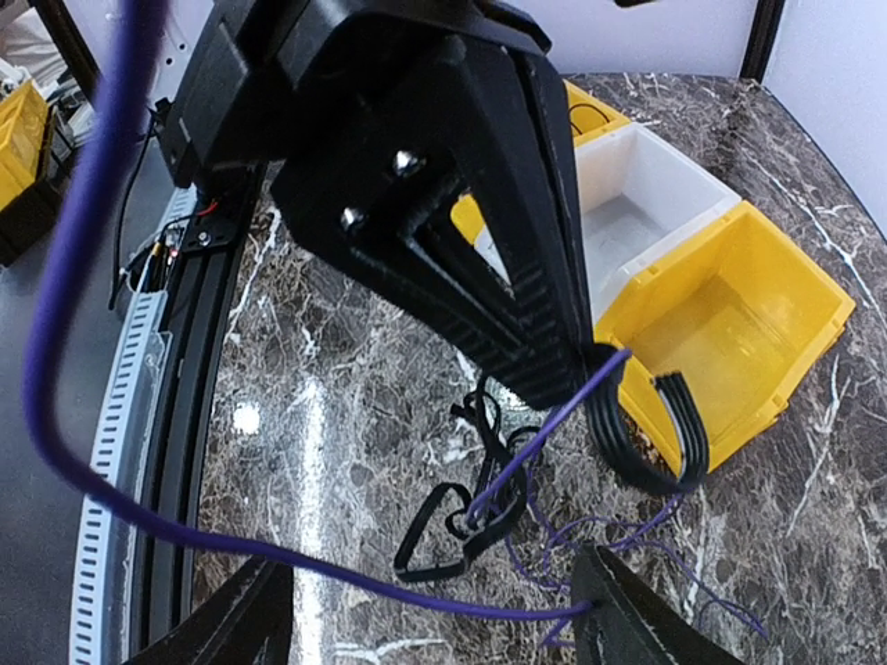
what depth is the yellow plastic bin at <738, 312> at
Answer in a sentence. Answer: The camera is 338mm from the yellow plastic bin at <738, 312>.
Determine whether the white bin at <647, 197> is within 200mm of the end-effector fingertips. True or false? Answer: False.
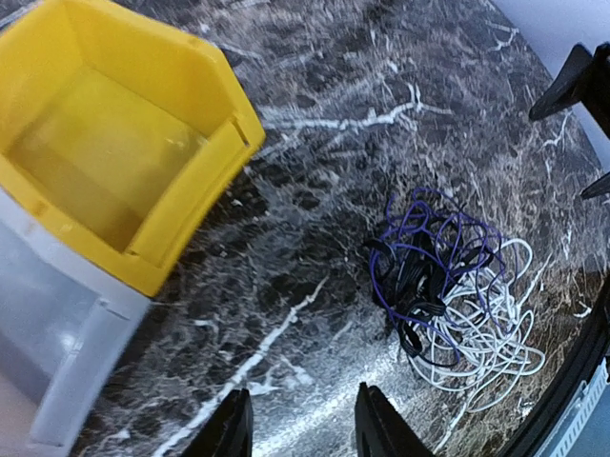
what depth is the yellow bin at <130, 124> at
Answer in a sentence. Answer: The camera is 205mm from the yellow bin.
